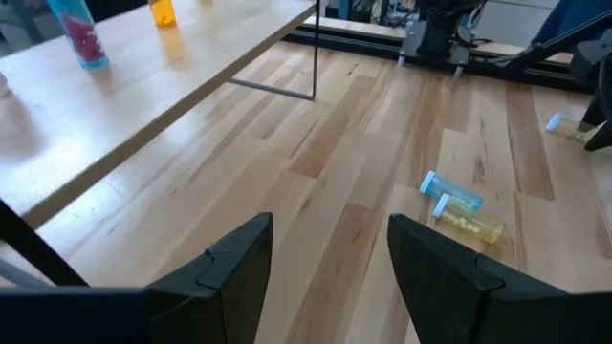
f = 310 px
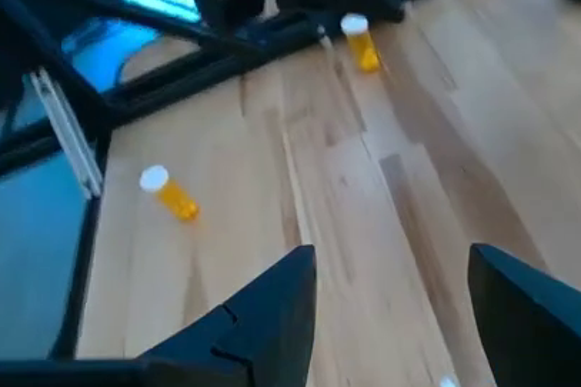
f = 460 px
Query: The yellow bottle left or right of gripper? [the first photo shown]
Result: right
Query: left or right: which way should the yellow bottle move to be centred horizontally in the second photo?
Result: right
